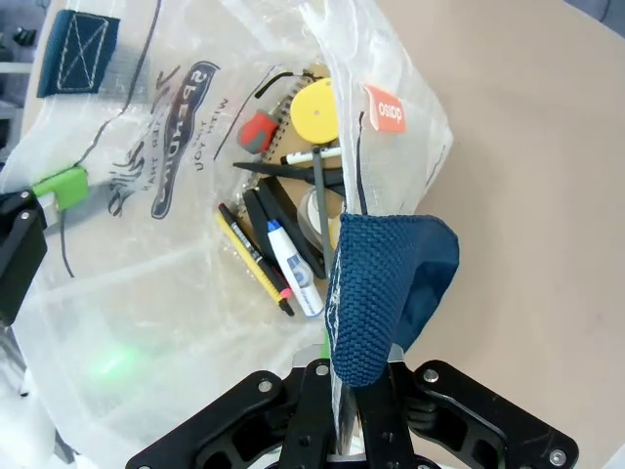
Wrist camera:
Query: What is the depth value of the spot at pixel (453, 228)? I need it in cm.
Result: 34.7 cm.
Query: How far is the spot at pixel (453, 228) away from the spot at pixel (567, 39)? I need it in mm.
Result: 252 mm.
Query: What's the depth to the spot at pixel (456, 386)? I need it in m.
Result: 0.090 m.
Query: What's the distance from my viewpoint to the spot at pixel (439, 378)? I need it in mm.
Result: 94 mm.
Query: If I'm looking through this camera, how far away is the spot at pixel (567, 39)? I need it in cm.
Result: 25.8 cm.
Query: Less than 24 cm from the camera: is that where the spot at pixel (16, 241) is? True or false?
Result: True.
